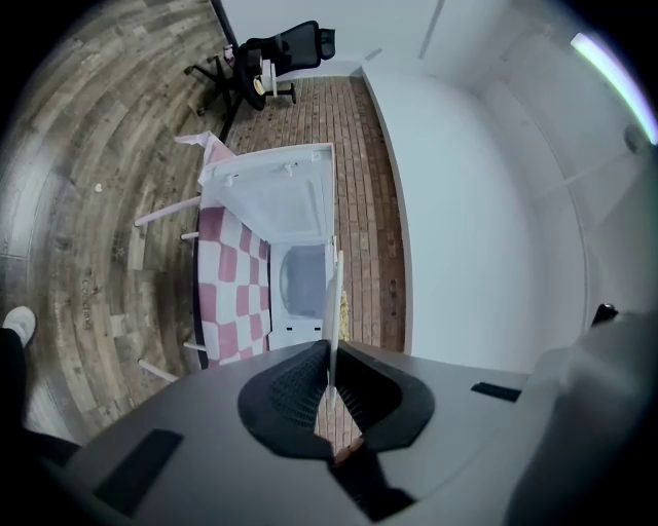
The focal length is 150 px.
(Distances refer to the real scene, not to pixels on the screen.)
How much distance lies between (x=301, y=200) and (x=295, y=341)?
17.79 inches

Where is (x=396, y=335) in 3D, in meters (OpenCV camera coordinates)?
(0.413, 0.450, 0.860)

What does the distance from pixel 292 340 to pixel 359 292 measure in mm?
510

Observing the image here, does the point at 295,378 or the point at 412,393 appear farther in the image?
the point at 295,378

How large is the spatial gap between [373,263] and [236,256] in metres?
0.744

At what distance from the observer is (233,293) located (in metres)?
0.342

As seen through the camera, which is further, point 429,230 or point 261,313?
point 429,230

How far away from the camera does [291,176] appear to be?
231 millimetres

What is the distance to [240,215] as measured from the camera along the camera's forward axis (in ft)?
1.102

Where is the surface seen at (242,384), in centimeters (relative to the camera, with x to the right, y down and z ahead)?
(-3.6, 5.1, 5.0)

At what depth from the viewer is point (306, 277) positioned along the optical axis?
22.25 inches

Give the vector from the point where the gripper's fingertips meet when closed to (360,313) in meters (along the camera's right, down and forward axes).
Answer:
(0.176, 0.251, 0.773)

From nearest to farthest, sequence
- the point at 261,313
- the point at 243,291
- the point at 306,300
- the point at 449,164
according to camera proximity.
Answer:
the point at 243,291 < the point at 261,313 < the point at 306,300 < the point at 449,164

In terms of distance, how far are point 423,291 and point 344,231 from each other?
1.850ft

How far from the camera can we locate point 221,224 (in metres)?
0.303

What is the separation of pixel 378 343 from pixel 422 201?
891mm

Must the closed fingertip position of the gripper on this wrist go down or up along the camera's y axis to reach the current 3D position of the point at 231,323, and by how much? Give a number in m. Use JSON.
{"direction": "down", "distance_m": 0.092}

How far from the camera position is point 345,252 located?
922 mm

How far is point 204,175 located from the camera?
216 millimetres

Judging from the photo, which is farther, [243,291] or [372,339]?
[372,339]

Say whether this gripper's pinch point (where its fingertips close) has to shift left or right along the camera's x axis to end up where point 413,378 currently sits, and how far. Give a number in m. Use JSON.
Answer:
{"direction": "right", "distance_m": 0.029}

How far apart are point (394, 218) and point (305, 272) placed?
70.0 centimetres

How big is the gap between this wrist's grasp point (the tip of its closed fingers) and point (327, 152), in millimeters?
236

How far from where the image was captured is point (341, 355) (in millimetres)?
93

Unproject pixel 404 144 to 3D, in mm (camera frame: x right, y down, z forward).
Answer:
(512, -806, 842)

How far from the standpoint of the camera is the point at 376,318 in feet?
2.876

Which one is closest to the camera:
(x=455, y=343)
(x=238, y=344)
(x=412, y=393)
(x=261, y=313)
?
(x=412, y=393)
